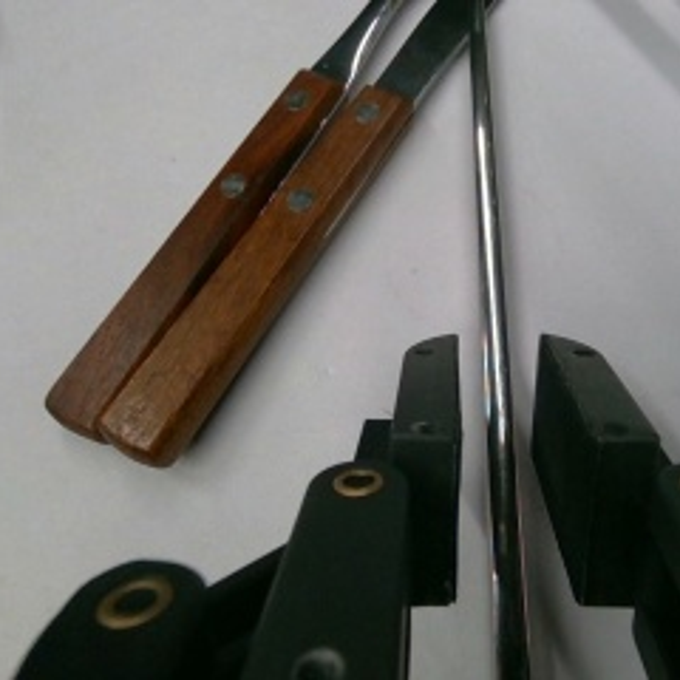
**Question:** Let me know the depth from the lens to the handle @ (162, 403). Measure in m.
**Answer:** 0.117 m

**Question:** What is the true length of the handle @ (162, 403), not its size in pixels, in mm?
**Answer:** 95 mm

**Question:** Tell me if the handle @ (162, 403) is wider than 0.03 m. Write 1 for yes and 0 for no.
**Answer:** 0

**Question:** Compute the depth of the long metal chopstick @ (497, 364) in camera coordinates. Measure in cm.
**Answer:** 10.7 cm

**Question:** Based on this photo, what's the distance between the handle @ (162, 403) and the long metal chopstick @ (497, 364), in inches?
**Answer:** 2.5 in

